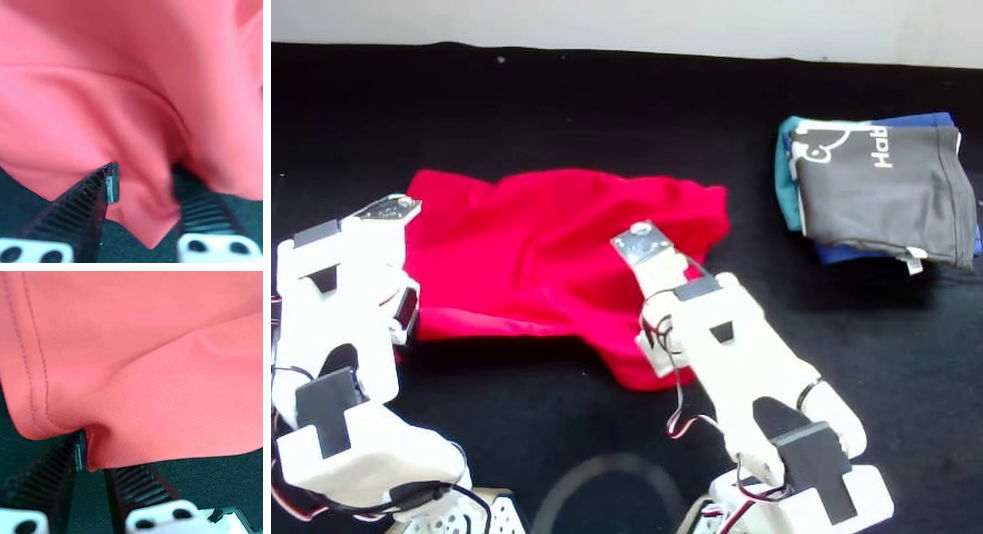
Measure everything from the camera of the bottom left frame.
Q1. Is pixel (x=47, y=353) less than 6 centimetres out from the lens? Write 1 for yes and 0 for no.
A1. 0

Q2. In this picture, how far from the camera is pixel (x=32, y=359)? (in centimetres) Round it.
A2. Its depth is about 11 centimetres.

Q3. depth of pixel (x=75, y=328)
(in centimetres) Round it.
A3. Looks like 11 centimetres.

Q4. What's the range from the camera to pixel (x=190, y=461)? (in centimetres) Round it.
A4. Around 19 centimetres.

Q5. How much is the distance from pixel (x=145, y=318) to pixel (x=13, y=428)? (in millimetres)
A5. 91 millimetres or so.

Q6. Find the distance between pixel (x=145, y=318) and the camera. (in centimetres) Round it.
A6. Approximately 12 centimetres.

